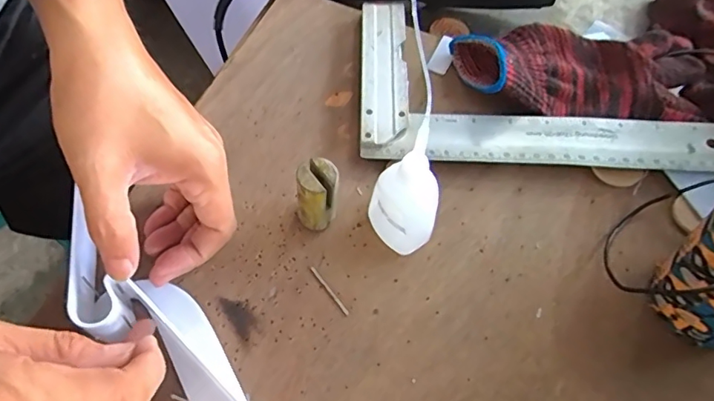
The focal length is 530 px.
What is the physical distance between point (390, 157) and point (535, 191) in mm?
101

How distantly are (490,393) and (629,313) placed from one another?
103mm

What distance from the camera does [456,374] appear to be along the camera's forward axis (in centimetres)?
30.5

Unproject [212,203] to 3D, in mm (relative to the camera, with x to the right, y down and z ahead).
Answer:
(-81, 2, 288)

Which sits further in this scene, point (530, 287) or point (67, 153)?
point (530, 287)

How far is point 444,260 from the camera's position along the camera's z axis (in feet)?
1.119

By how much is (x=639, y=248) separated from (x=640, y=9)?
263mm

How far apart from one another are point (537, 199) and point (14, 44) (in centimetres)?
40.6

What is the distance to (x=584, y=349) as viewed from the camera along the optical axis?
0.319 meters

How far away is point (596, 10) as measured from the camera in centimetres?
49.2

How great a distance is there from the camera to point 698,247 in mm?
283

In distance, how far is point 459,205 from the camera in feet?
1.182

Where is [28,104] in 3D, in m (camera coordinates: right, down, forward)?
(-0.262, -0.076, 0.399)

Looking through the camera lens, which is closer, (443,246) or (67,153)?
(67,153)

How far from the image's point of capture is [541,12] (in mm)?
476

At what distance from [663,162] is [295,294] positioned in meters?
0.266

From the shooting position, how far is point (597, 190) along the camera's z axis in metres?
0.375

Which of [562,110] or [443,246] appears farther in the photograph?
[562,110]

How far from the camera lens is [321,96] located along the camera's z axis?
15.75 inches

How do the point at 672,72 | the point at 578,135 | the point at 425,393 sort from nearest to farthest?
the point at 425,393
the point at 578,135
the point at 672,72

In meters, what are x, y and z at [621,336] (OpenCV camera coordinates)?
(0.155, 0.080, 0.325)

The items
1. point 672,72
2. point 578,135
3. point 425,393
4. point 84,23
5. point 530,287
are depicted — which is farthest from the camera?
point 672,72

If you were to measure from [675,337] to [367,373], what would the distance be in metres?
0.182
